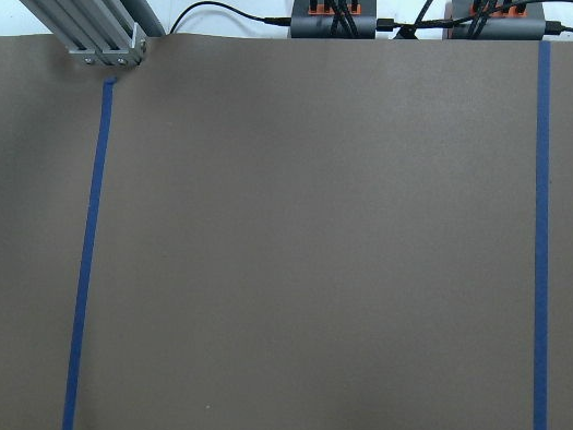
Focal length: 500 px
Input: Tell me the distance from the viewpoint to the spot at [60, 151].
A) 485 mm
B) 1028 mm
Output: A)
Input: How far does the spot at [32, 58] sit from the spot at [344, 145]?
A) 151 mm
B) 1551 mm
C) 328 mm
D) 713 mm
Output: C)
Input: Tell me how far into the scene the spot at [100, 49] sits, measured from the camera.
A) 88 mm
B) 154 mm
C) 469 mm
D) 269 mm
Output: C)
Input: Which one is deeper in the image, the spot at [32, 58] or the spot at [398, 386]?
A) the spot at [32, 58]
B) the spot at [398, 386]
Output: A)
